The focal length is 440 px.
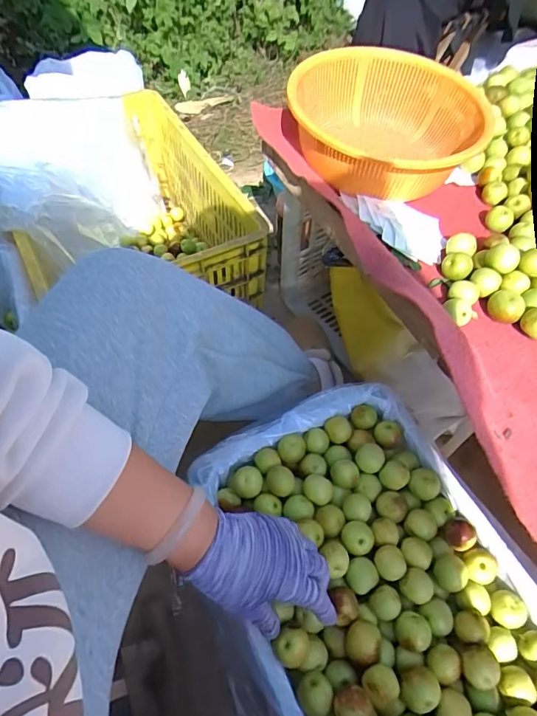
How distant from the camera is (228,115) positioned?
61.42 inches

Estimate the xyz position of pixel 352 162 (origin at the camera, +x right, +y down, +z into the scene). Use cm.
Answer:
(10.2, -23.8, 54.1)

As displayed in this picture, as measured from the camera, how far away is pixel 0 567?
0.20m

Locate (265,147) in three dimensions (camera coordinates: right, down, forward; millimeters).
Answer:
(-4, -323, 681)

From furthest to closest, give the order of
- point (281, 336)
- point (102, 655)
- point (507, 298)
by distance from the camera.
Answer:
point (281, 336) > point (507, 298) > point (102, 655)

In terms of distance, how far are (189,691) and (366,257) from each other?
0.60 m

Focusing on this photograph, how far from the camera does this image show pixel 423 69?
664 mm

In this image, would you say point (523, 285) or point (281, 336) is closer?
point (523, 285)

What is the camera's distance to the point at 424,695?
397mm

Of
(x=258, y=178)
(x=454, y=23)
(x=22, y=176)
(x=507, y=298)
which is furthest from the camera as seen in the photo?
(x=258, y=178)

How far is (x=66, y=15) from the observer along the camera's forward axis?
4.937ft

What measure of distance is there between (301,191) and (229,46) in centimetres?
174.1

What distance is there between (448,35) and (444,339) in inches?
42.17

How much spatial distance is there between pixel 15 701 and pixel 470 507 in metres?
0.48

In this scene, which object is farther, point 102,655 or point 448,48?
point 448,48

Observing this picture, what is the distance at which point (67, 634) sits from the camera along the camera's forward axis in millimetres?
206

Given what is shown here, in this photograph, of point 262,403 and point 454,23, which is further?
point 454,23

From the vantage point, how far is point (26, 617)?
0.20 meters

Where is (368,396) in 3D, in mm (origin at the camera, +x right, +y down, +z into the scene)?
(130, 50, 579)

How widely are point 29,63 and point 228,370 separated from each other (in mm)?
1681

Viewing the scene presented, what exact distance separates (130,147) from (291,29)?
135.9cm

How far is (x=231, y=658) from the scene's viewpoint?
498 millimetres

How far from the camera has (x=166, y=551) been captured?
35.2cm
